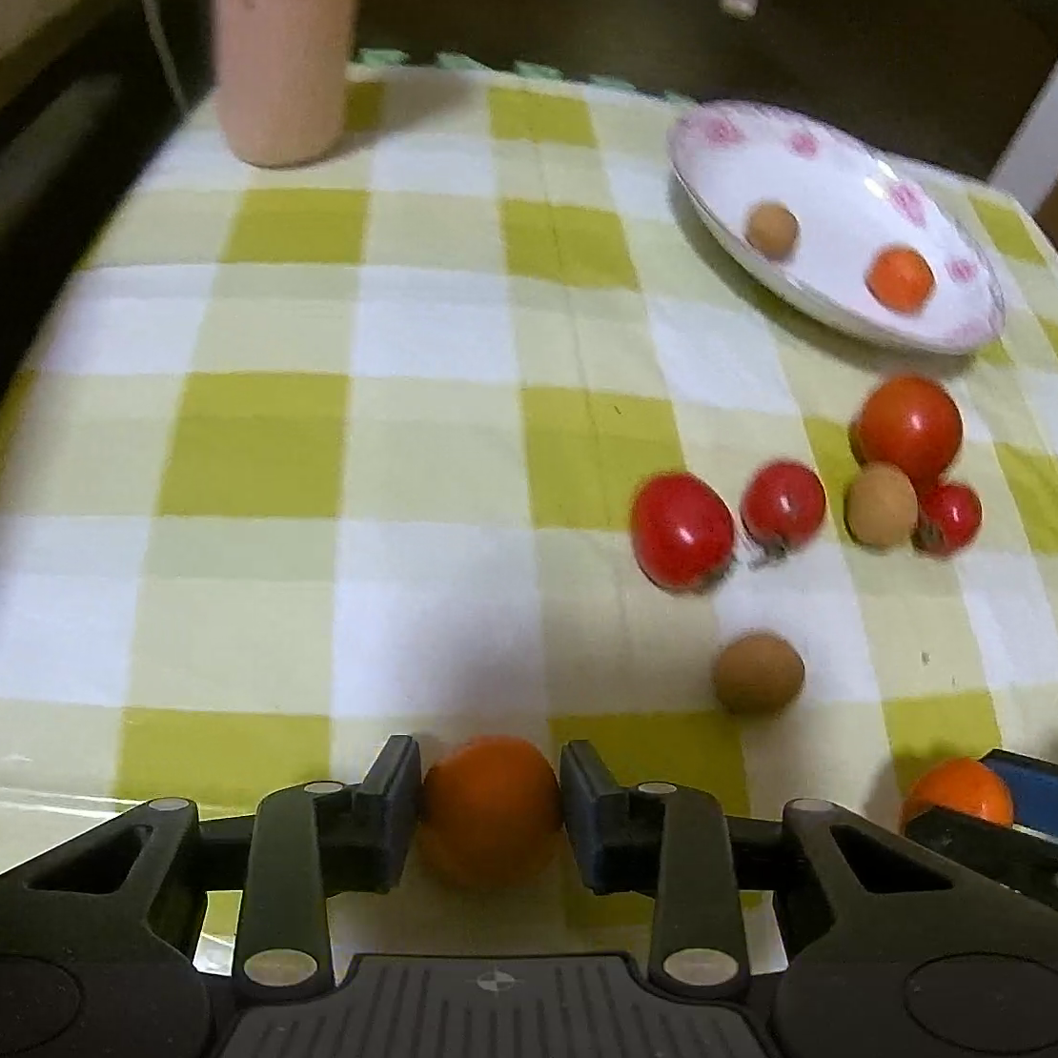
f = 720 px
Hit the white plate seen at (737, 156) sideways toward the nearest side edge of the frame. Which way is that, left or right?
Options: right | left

right

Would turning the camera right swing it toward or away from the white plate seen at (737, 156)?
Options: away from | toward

toward

